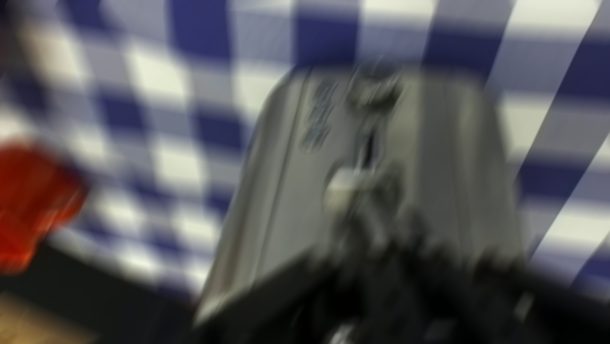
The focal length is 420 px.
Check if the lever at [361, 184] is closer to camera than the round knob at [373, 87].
yes
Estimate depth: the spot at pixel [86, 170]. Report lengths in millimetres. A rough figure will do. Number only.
399
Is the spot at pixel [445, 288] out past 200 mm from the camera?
no
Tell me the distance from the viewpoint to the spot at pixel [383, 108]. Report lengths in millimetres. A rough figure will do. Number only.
217
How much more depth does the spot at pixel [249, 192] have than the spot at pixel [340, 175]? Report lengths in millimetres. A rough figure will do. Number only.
29
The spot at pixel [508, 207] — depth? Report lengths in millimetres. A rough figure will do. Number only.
183
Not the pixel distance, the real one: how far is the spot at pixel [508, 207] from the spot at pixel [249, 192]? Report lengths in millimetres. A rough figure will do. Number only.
114
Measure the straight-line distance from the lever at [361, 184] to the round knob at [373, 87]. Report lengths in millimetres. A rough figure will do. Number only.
68
